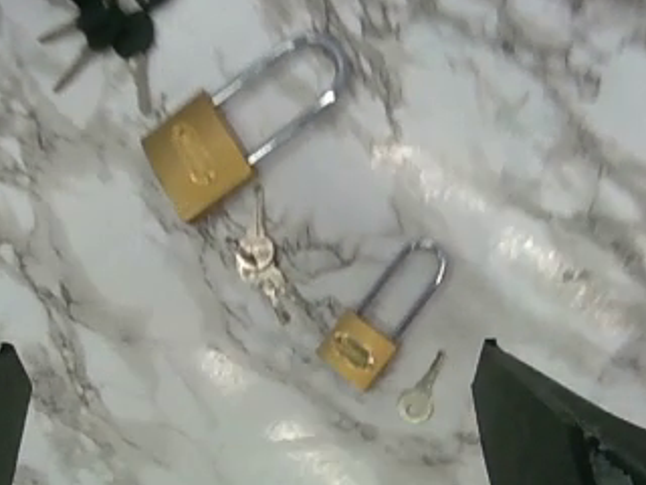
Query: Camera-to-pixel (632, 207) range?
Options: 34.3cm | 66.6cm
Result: 34.3cm
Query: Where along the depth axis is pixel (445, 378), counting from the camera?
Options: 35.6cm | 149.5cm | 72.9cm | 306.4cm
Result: 35.6cm
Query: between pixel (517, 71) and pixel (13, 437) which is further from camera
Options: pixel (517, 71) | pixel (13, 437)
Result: pixel (517, 71)
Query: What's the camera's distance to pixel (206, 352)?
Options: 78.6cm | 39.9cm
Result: 39.9cm
